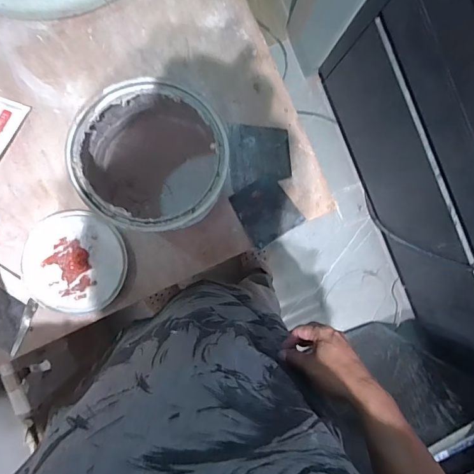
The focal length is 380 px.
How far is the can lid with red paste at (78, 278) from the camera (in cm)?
57.2
